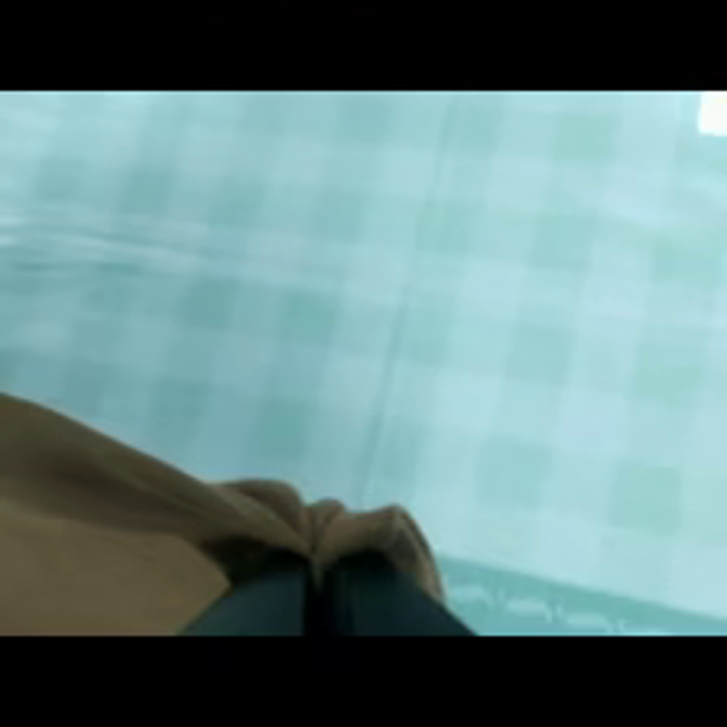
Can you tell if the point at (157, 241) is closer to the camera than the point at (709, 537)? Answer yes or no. no
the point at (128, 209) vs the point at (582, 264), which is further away the point at (128, 209)
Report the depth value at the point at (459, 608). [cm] approx. 46.5 cm
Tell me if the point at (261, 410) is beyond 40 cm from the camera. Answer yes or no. yes
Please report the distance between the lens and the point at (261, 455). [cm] approx. 51.4 cm
